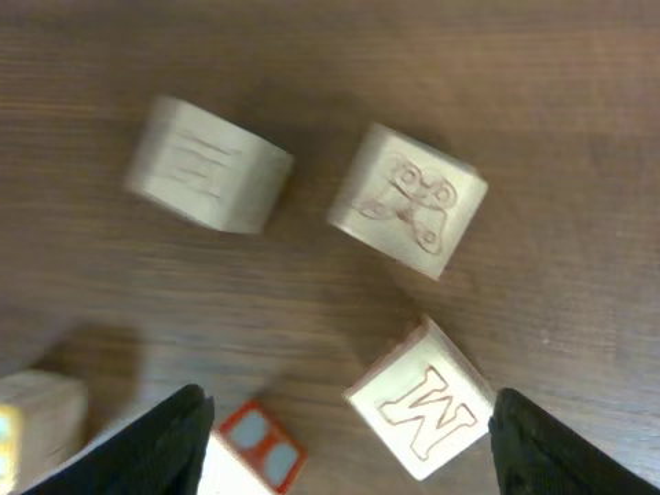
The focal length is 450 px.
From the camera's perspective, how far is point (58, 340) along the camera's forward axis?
17.2cm

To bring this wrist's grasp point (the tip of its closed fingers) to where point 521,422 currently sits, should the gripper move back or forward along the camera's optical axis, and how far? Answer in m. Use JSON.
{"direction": "back", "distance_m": 0.017}

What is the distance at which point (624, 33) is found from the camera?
0.126 m

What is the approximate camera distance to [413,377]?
112 millimetres

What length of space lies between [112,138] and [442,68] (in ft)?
0.387

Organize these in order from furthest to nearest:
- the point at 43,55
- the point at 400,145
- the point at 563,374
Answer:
1. the point at 43,55
2. the point at 563,374
3. the point at 400,145

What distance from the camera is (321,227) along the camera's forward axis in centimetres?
14.8

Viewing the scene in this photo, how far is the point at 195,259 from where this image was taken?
0.520 feet

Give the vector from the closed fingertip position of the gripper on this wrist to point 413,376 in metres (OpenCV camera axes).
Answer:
(0.017, -0.002, 0.018)

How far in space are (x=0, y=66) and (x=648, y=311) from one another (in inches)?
9.50

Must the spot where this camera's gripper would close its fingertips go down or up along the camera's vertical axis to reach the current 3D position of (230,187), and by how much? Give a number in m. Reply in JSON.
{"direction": "up", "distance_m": 0.051}

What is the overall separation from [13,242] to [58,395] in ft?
0.201

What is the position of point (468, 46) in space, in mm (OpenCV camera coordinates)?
(43, -63, 136)

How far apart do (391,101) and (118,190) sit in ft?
0.335

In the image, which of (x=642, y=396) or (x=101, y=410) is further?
(x=101, y=410)

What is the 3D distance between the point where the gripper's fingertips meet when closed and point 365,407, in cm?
2.1

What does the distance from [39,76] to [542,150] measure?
0.181 meters

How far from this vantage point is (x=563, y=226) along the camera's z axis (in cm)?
13.2

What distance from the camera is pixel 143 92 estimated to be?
16.1 cm

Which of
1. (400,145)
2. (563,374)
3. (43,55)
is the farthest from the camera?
(43,55)

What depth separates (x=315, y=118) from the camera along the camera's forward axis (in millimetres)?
147

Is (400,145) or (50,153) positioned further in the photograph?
(50,153)

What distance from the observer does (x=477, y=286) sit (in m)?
0.138

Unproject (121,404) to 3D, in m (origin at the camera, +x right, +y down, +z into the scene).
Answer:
(-0.077, 0.058, 0.167)

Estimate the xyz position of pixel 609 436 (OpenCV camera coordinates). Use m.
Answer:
(0.085, 0.057, 0.131)

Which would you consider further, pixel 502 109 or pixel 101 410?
pixel 101 410

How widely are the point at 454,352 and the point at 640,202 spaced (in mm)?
71
